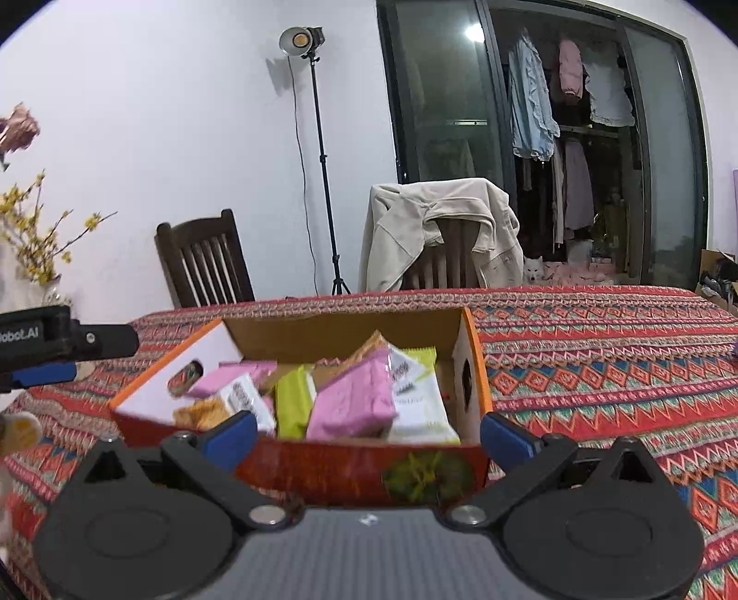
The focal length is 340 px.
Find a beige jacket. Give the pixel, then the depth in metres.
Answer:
(434, 233), 1.145 metres

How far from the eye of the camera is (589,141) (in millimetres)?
2487

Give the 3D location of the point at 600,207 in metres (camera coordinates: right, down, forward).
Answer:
(2.442, -1.340, 2.856)

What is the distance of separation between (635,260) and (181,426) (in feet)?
13.112

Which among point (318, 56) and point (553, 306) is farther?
point (318, 56)

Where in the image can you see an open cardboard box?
[471, 369]

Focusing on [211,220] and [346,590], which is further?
[211,220]

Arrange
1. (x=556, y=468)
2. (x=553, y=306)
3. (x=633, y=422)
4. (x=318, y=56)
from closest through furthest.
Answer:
(x=556, y=468) < (x=633, y=422) < (x=553, y=306) < (x=318, y=56)

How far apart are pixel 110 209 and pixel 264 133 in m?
0.984

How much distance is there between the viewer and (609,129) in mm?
2316

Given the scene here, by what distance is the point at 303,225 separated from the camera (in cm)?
179.0

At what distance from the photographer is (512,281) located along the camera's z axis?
1.141 meters

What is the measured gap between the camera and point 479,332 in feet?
1.576

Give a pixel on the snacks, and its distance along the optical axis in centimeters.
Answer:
(349, 405), 23.9 centimeters

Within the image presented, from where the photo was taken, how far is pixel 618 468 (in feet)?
0.211

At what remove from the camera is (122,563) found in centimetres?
3.4

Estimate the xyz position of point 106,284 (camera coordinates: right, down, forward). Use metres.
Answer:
(-0.648, -0.120, 0.657)

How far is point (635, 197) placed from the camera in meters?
2.589

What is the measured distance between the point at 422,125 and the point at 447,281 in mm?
1172

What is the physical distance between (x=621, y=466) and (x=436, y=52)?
7.505ft
